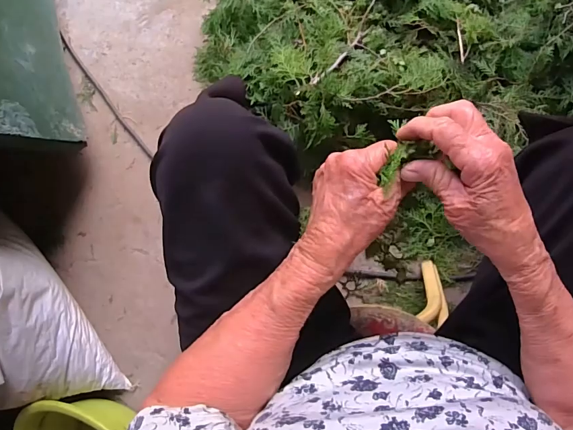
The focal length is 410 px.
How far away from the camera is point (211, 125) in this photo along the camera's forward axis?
32.2 cm

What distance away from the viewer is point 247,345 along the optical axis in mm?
306

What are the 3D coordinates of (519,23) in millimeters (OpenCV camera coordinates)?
(435, -361, 630)

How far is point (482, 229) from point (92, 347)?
32.58 inches

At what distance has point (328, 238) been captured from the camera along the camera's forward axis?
303 mm

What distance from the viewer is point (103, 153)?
837 millimetres

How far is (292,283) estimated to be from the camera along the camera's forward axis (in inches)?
12.24

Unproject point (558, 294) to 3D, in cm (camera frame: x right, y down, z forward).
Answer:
(20.6, 6.4, 26.3)

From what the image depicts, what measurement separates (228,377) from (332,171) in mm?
178

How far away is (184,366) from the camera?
12.12 inches

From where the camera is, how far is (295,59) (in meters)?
0.610

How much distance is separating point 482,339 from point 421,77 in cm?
42.3

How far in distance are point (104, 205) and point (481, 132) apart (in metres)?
0.789

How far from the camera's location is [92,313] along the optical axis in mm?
866

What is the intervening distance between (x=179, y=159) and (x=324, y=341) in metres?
0.203

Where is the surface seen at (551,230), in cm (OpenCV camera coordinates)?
(22.9, 1.6, 30.6)

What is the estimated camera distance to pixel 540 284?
0.850ft

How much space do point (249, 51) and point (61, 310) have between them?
0.632 meters
